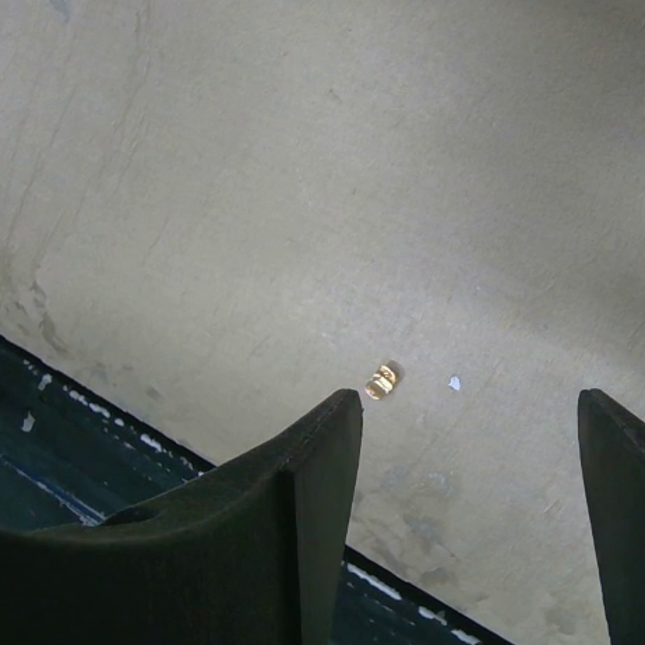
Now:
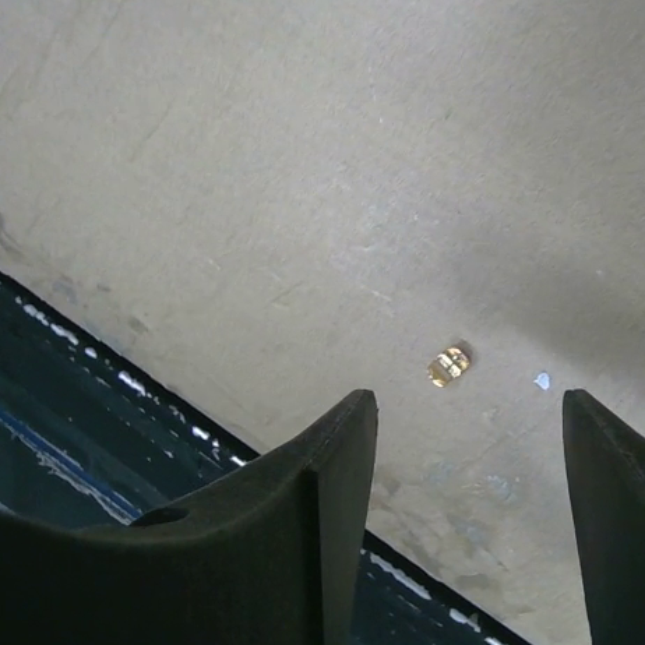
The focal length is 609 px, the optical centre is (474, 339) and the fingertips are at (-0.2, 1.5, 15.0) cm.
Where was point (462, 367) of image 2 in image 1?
[393, 382]
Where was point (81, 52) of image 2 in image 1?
[106, 193]
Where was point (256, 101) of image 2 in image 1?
[224, 206]
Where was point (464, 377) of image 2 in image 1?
[395, 390]
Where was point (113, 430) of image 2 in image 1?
[138, 486]
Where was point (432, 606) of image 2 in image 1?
[403, 606]
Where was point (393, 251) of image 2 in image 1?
[330, 299]
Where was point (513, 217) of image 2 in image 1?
[410, 258]
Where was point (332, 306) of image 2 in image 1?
[293, 350]
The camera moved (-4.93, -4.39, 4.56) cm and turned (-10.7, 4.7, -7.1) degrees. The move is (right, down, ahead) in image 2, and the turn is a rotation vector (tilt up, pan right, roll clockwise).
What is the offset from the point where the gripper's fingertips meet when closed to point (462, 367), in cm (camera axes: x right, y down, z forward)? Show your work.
Same point in image 1: (393, 382)
Lens distortion: small
Without the rotation = (393, 382) rotated by (10.7, -4.7, 7.1) degrees = (343, 254)
Shift in x = 343 - 462 = -119 px
Pixels from centre = 343 - 474 = -131 px
Depth = (focal length * move right - pixels from centre * move ahead) / shift = (609 * (-4.93) - (-131) * 4.56) / (-119) = (-3002.37 - (-597.36)) / (-119) = -2405.01 / (-119) = 20.2 cm
Right of the camera = (x - centre x) * depth / focal length = (462 - 474) * 20.2 / 609 = -0.4 cm
Down from the camera = (y - centre y) * depth / focal length = (367 - 339) * 20.2 / 609 = 0.9 cm
Offset = (right, down, depth) - fingertips = (-0.4, 0.9, 20.2) - (-0.2, 1.5, 15.0) = (-0.2, -0.6, 5.2) cm
Between the fingers? no
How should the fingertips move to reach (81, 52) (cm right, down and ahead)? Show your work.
Same point in image 1: (106, 193)
Lens distortion: small
Without the rotation = (106, 193) rotated by (10.7, -4.7, 7.1) degrees = (34, -2)
Shift in y = -2 - 52 = -54 px
Pixels from centre = -2 - 339 = -341 px
Depth = (focal length * move down - pixels from centre * move ahead) / shift = (609 * (-4.39) - (-341) * 4.56) / (-54) = (-2673.51 - (-1554.96)) / (-54) = -1118.55 / (-54) = 20.7 cm
Right of the camera: about -13.6 cm
Down from the camera: about -9.9 cm
Offset = (right, down, depth) - fingertips = (-13.6, -9.9, 20.7) - (-0.2, 1.5, 15.0) = (-13.4, -11.4, 5.7) cm
Between the fingers? no
